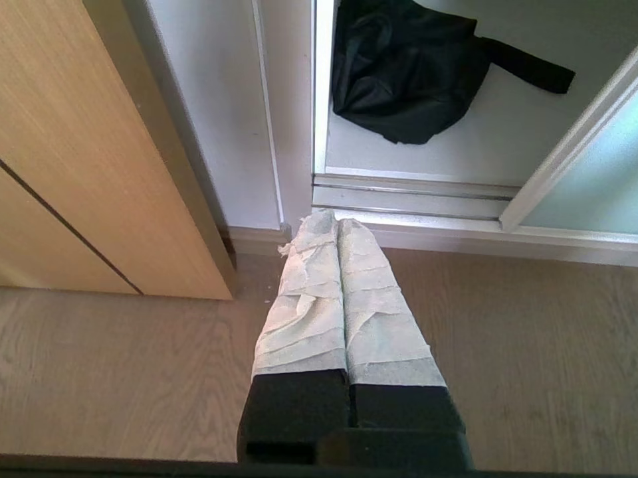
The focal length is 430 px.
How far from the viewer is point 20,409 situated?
2.122ft

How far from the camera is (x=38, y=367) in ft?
2.211

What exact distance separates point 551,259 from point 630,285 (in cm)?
13.5

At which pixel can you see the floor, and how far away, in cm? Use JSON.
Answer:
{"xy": [64, 372], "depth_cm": 67.3}

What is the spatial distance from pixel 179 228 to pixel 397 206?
0.404 m

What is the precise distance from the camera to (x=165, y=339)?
0.704 meters

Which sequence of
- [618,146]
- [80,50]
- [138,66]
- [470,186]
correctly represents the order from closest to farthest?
[80,50] < [138,66] < [618,146] < [470,186]

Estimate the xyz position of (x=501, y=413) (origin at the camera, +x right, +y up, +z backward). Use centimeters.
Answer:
(28.1, -27.0, -68.0)

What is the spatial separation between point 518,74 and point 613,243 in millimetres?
370

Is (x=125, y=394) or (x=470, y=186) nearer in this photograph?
(x=125, y=394)

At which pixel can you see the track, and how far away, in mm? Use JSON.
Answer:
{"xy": [410, 192], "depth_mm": 771}

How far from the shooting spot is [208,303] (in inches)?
28.80

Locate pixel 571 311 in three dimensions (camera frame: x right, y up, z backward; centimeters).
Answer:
(42.8, -12.3, -75.8)

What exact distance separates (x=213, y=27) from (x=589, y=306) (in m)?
0.739

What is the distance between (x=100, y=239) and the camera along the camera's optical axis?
51.7cm

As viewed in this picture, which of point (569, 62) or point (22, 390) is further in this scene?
point (569, 62)

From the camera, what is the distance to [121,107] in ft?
1.011

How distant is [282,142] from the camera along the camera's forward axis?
1.749ft

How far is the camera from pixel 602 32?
36.91 inches
